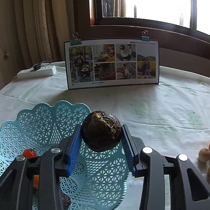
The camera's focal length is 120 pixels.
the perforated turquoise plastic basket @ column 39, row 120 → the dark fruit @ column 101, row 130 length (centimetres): 15.6
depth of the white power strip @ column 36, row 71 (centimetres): 42.0
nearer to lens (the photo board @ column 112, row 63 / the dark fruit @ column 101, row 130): dark fruit
